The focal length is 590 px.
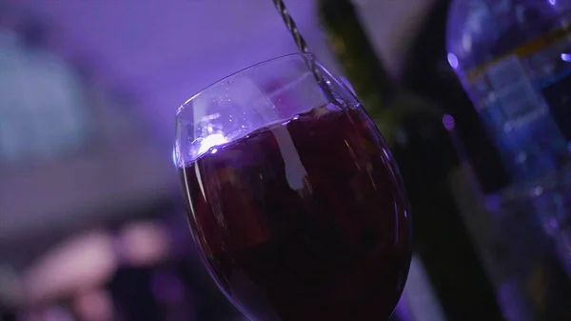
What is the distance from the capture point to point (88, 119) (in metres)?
2.71

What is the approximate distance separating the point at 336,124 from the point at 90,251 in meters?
2.35

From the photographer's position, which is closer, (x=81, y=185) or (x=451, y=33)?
(x=451, y=33)

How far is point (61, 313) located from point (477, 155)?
210 cm

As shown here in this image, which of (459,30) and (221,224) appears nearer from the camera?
(221,224)

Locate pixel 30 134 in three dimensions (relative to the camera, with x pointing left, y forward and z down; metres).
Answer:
(1.20, 2.78, -0.12)

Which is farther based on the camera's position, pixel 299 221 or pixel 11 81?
pixel 11 81

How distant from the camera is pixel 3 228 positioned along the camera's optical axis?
101 inches

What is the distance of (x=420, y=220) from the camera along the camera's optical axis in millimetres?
591

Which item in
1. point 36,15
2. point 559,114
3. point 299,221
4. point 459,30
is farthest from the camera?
point 36,15

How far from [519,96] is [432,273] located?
8.2 inches

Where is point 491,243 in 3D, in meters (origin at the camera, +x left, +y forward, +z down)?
(-0.23, 0.65, 0.09)

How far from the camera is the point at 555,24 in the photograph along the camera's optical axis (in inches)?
22.3

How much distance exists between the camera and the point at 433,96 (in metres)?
0.81

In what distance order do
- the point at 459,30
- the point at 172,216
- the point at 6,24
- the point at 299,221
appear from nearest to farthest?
the point at 299,221, the point at 459,30, the point at 6,24, the point at 172,216

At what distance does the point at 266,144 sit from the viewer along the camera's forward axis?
1.13 feet

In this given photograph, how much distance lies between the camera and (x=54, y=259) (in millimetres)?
2547

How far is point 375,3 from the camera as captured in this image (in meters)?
1.12

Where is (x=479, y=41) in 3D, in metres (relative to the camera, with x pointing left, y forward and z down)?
(-0.22, 0.68, -0.14)

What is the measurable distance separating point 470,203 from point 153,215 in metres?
2.09

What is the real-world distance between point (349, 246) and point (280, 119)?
0.09m

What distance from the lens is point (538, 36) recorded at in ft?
1.89

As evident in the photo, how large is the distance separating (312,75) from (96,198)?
2516mm
